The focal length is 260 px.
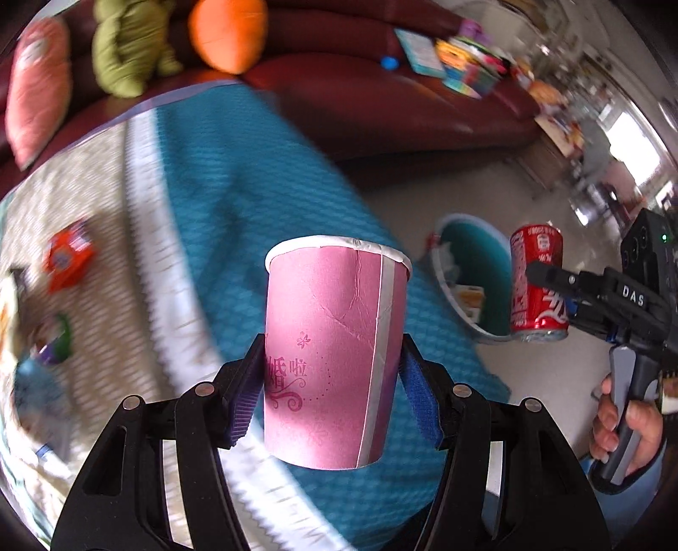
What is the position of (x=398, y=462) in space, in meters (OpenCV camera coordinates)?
(0.053, 0.153, 0.166)

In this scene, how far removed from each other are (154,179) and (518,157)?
2.011 metres

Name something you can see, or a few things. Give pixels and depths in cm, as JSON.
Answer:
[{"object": "dark red sofa", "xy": [381, 93], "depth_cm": 59.7}, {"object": "upright pink paper cup", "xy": [334, 352], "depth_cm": 8.5}, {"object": "teal trash bin", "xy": [474, 271], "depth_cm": 48.4}, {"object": "tablecloth", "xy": [237, 198], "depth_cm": 24.6}, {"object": "can", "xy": [537, 284], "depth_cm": 14.2}]

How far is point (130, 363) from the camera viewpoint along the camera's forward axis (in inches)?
6.09

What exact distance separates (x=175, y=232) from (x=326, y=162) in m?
0.194

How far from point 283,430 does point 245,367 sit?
28 mm

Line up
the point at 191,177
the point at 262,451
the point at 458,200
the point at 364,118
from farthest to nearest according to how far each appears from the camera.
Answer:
the point at 458,200 → the point at 364,118 → the point at 191,177 → the point at 262,451

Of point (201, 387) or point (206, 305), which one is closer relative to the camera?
point (201, 387)

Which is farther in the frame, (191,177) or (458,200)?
(458,200)

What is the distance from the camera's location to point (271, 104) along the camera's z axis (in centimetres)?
46.1

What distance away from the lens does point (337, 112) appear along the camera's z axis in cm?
52.9

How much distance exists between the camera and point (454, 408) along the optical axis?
0.219 ft

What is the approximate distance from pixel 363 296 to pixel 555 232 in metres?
0.188

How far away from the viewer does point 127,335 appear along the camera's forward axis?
6.46 inches

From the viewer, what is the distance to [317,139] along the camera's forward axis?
0.508m

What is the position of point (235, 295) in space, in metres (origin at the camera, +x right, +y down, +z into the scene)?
(-0.080, 0.017, 0.203)

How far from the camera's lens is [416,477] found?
0.161 metres

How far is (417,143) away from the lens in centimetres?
65.9
